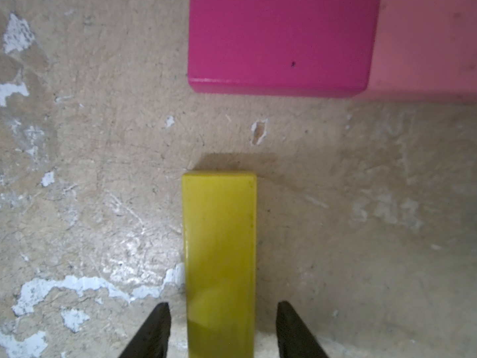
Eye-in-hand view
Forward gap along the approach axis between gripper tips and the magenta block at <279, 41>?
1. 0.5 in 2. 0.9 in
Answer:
2.
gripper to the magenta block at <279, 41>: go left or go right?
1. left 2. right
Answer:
2.
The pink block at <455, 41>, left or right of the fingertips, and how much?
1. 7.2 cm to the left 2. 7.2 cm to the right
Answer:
2.
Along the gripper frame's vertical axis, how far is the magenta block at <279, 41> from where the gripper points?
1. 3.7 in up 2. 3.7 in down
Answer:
1.
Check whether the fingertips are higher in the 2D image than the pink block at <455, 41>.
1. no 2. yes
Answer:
1.
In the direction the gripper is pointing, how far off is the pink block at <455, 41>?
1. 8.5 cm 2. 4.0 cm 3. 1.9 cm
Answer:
3.
